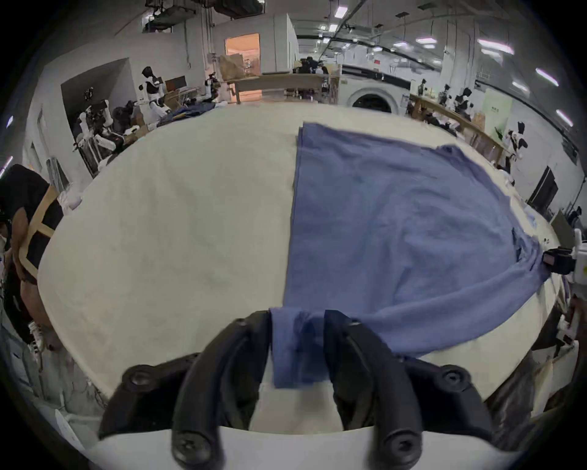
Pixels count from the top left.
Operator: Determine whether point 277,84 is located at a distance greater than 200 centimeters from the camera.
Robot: No.
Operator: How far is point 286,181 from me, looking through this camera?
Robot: The camera sees point 286,181 at a depth of 24.4 centimeters.
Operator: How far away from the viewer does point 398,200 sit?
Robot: The estimated depth of point 398,200 from the camera is 22.2 centimeters.
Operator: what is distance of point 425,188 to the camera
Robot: Relative to the camera, point 425,188 sits at a depth of 23.8 centimeters.
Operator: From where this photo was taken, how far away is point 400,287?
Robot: Seen from the camera, point 400,287 lies at a depth of 15.4 centimeters.
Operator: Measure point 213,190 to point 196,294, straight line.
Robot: The actual distance between point 213,190 and point 196,294 is close to 15.5 centimeters.
